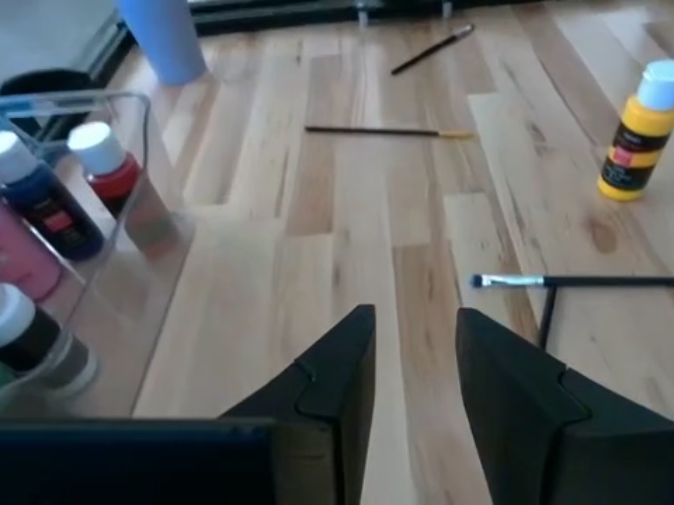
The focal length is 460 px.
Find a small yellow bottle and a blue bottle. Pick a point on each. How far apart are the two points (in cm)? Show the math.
Small yellow bottle: at (652, 111), depth ≈ 29.4 cm
Blue bottle: at (34, 194), depth ≈ 30.1 cm
Offset across the image ≈ 41.2 cm
Depth offset = 30.1 - 29.4 = 0.7 cm
Total distance = √(offset across the image² + depth offset²) = √(41.2² + 0.7²) = 41.2 cm
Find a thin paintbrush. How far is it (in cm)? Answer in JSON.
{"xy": [452, 133], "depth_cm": 41.8}
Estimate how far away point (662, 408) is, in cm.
24.7
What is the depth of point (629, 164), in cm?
32.3
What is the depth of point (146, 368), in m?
0.289
